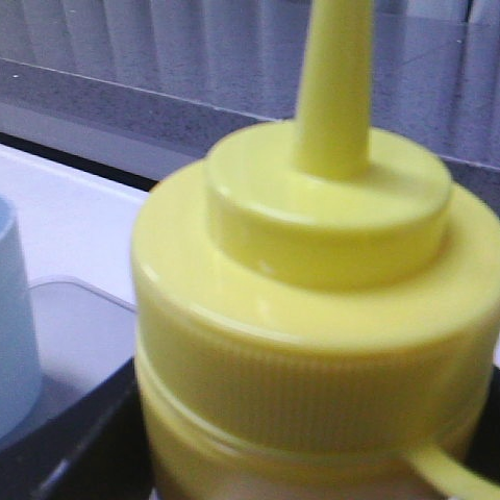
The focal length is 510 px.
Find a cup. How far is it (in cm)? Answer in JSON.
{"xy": [7, 370], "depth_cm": 19.0}
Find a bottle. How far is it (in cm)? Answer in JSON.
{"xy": [324, 283], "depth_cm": 6.8}
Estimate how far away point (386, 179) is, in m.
0.078
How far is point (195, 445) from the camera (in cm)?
7.0
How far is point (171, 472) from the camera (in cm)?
6.6
